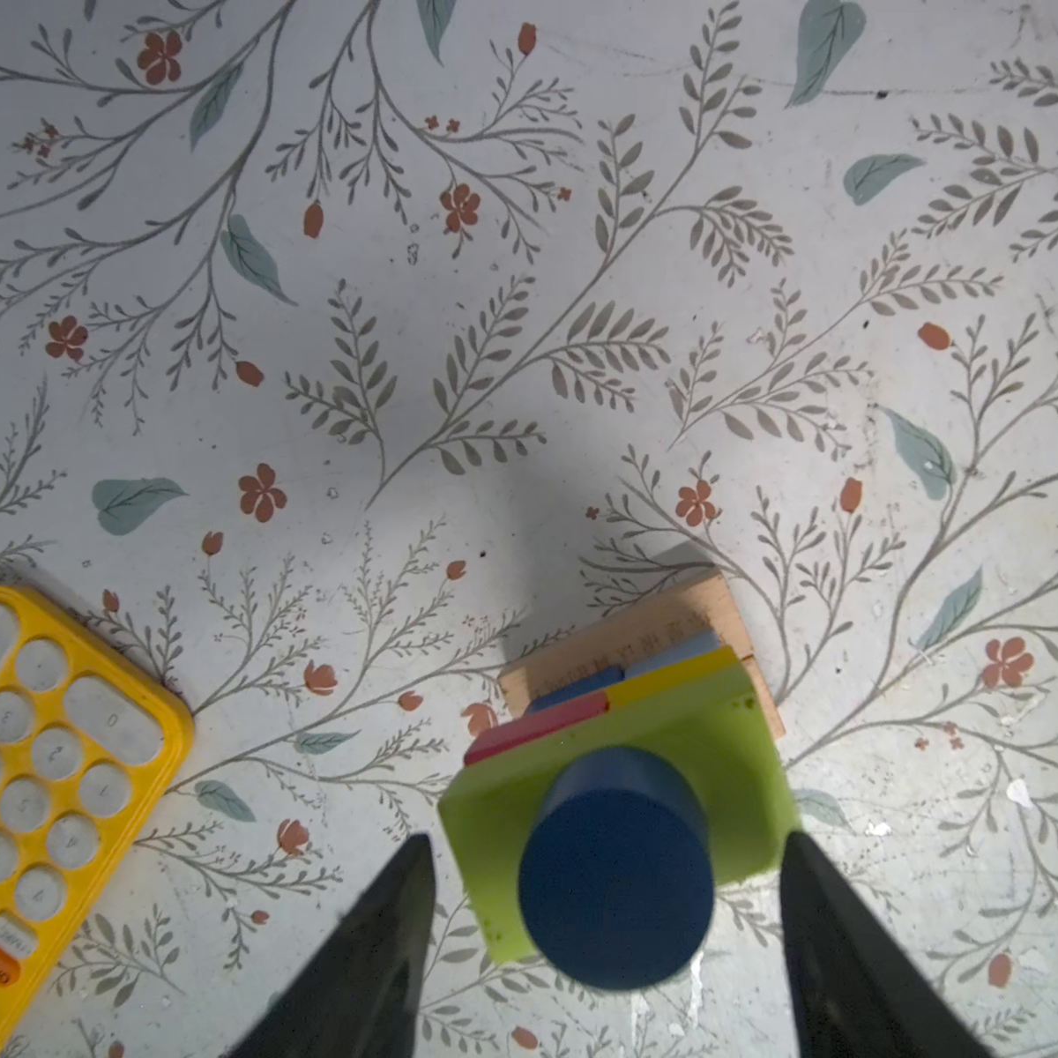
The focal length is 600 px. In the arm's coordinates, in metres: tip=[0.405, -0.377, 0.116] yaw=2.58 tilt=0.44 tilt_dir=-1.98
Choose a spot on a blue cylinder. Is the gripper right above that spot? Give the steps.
Blue cylinder: at (613, 879)
Going straight down, the gripper lands at: (600, 873)
Offset right in the image: about 0.003 m
Offset up in the image: about 0.002 m
Image right, in the arm's axes = (cos(yaw), sin(yaw)) = (cos(2.58), sin(2.58)) = (-0.846, 0.533)
Image up, in the arm's axes = (-sin(yaw), cos(yaw)) = (-0.533, -0.846)
Move = offset right * image right + offset up * image up = 0.003 * (-0.846, 0.533) + 0.002 * (-0.533, -0.846) = (-0.004, 0.000) m
Target = tip + move = (0.405, -0.377) + (-0.004, 0.000) = (0.401, -0.377) m
Distance to move = sqrt((-0.004)^2 + 0.000^2) = 0.004 m
Lined up (within 0.02 m)? 0.004 < 0.02, so yes
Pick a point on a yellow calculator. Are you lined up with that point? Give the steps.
Yellow calculator: at (25, 758)
Going straight down, the gripper lands at: (600, 873)
Offset right in the image: about -0.196 m
Offset up in the image: about -0.022 m (as if seen from straight overhead; perspective puts the point's pixel above the landing spot)
Image right, in the arm's axes = (cos(yaw), sin(yaw)) = (cos(2.58), sin(2.58)) = (-0.846, 0.533)
Image up, in the arm's axes = (-sin(yaw), cos(yaw)) = (-0.533, -0.846)
Move = offset right * image right + offset up * image up = -0.196 * (-0.846, 0.533) + (-0.022) * (-0.533, -0.846) = (0.178, -0.086) m
Target = tip + move = (0.405, -0.377) + (0.178, -0.086) = (0.583, -0.463) m
Distance to move = sqrt(0.178^2 + (-0.086)^2) = 0.198 m
Lined up (within 0.02 m)? 0.198 >= 0.02, so no
